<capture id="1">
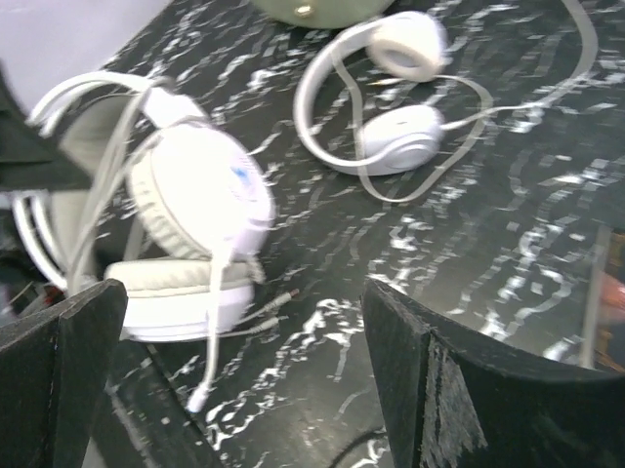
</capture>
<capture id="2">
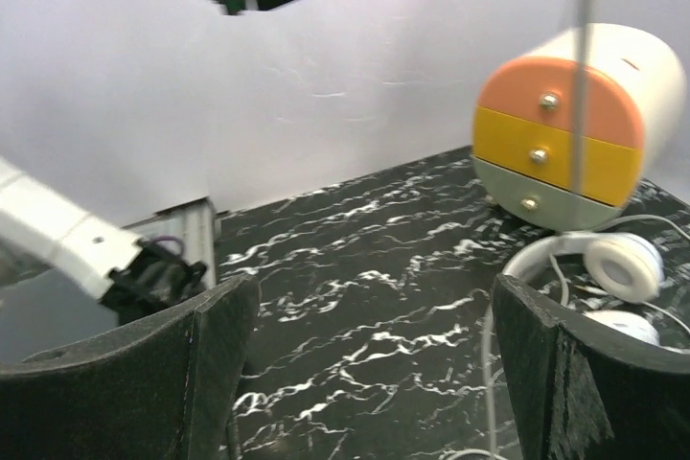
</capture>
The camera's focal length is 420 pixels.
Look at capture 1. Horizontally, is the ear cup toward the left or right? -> left
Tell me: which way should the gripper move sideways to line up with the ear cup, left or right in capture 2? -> right
